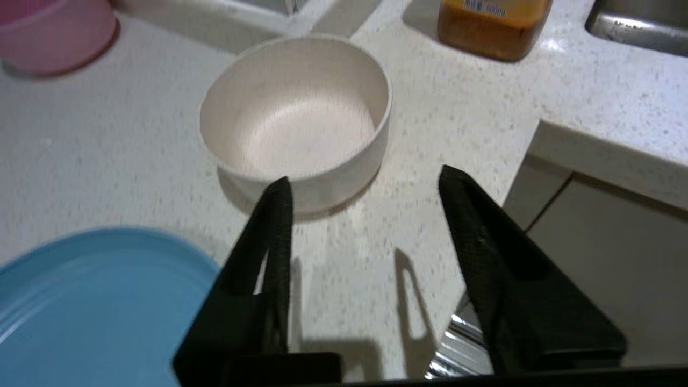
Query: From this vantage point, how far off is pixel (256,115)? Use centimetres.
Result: I'd estimate 25.9 centimetres.
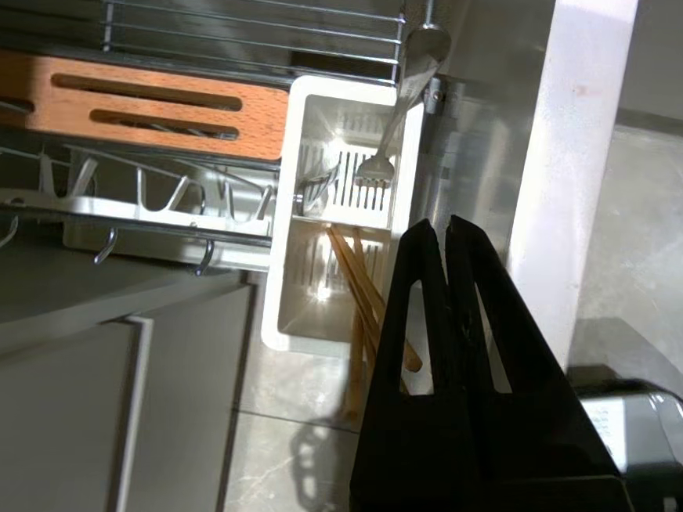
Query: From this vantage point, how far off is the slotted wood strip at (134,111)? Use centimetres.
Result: I'd estimate 34.1 centimetres.
